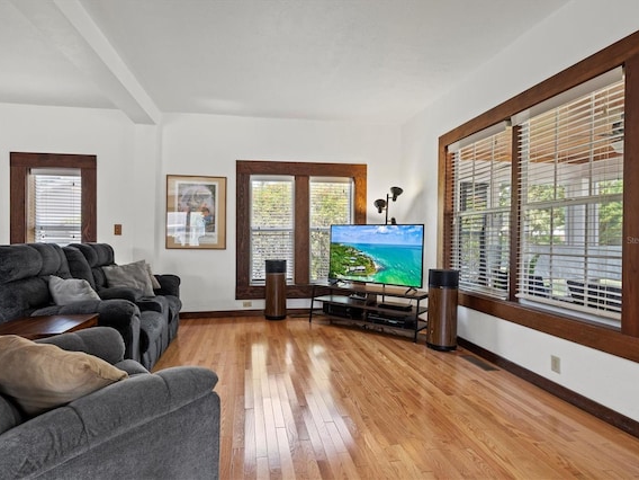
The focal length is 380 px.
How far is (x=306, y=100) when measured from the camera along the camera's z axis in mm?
4646

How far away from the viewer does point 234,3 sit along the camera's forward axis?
2.68 metres

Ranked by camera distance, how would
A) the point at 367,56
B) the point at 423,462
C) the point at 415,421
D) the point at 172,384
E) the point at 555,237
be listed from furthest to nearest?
the point at 367,56
the point at 555,237
the point at 415,421
the point at 423,462
the point at 172,384

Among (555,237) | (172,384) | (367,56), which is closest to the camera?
(172,384)

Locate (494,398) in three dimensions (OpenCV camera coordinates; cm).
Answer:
(123, 111, 272)

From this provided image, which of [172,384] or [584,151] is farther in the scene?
[584,151]

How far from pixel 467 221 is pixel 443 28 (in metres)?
1.93

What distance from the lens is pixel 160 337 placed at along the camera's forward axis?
129 inches

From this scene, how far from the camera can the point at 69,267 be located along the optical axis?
3226 mm

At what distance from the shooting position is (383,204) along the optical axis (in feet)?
17.2

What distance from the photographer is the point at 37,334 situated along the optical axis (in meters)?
1.90

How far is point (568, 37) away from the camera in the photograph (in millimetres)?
2782

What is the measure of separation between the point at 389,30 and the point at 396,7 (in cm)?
32

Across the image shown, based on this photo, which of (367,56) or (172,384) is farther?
(367,56)

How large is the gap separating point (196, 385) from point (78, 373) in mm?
350

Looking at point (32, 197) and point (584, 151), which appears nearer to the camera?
point (584, 151)

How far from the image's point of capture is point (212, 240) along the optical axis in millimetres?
5203

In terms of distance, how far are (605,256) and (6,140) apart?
20.7ft

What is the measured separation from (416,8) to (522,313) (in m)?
2.48

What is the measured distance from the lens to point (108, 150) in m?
4.91

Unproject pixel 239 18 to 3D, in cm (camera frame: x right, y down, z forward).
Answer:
(-61, -167, 287)

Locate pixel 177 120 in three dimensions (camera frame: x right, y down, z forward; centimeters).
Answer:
(-193, -162, 511)

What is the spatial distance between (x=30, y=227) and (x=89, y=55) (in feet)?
9.44
